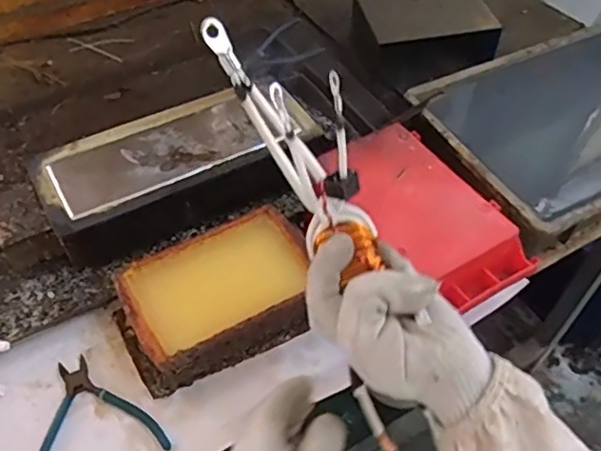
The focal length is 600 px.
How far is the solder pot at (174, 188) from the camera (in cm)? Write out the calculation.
Endpoints: (47, 218), (260, 138)
Real span ≈ 28.8 cm
Apparent span = √((260 − 47)² + (218 − 138)²) = 228 px
Distance = focal length × real span / apparent span = 600 × 28.8 / 228 = 75.8 cm
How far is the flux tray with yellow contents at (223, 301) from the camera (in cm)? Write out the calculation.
Endpoints: (124, 342), (306, 258)
Real span ≈ 21.8 cm
Apparent span = √((306 − 124)² + (342 − 258)²) = 200 px
Distance = focal length × real span / apparent span = 600 × 21.8 / 200 = 65.4 cm
